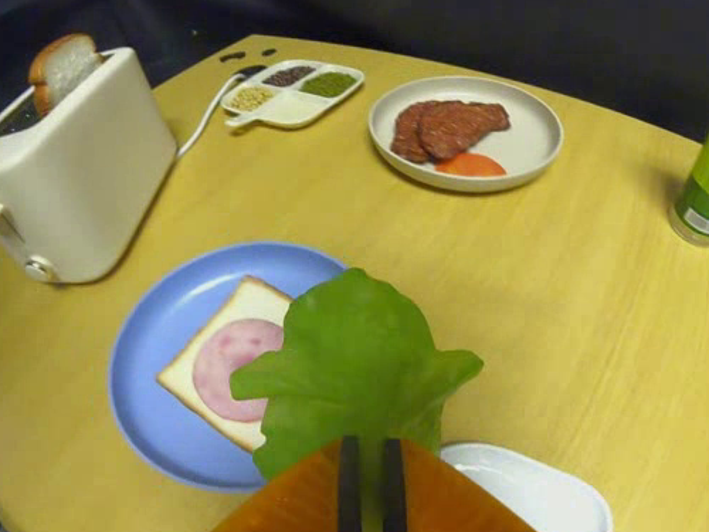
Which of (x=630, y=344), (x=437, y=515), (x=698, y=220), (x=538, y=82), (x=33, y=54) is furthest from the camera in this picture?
(x=33, y=54)

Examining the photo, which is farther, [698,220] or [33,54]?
[33,54]

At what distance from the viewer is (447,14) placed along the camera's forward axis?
564mm

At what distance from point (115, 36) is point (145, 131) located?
713mm

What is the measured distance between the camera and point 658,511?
21.3cm

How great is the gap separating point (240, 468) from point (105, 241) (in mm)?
253

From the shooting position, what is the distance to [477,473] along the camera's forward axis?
250 mm

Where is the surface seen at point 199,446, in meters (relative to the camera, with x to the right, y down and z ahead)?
(-0.102, 0.133, 0.268)

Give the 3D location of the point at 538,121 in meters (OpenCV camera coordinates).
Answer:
(0.199, -0.182, 0.458)

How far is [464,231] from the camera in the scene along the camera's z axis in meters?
0.390

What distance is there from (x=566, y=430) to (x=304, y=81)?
54.6 cm

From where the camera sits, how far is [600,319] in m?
0.314

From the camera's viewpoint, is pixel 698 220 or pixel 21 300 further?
pixel 21 300

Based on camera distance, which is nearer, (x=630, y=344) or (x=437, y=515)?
(x=437, y=515)

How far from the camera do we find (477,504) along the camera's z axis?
0.327ft

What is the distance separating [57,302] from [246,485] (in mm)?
285

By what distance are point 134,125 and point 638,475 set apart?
53.3 cm

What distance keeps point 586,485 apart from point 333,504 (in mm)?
212

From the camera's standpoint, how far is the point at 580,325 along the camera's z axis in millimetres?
315

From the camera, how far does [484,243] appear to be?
1.247ft

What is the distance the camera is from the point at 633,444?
0.248 m

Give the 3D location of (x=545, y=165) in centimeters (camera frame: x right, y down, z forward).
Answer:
(17.4, -10.6, 39.1)

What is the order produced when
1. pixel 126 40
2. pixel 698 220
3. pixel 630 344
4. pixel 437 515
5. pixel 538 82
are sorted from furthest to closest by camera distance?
pixel 126 40
pixel 538 82
pixel 698 220
pixel 630 344
pixel 437 515
